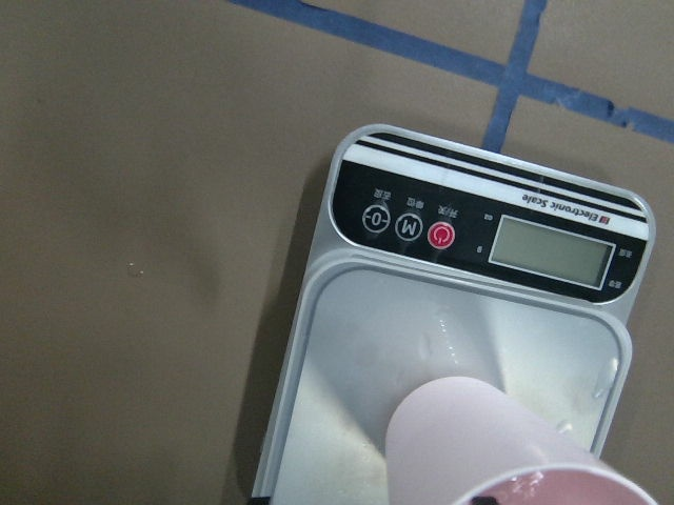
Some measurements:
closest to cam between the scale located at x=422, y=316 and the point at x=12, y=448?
Looks like the scale located at x=422, y=316.
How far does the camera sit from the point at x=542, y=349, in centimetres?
Its depth is about 20.8 centimetres.
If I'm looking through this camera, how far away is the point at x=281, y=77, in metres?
Looks like 0.217 metres.
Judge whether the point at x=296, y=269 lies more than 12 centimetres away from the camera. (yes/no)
yes
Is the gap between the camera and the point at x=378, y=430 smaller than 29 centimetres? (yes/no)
yes
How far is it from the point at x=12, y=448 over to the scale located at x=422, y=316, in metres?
The distance is about 0.209 metres.
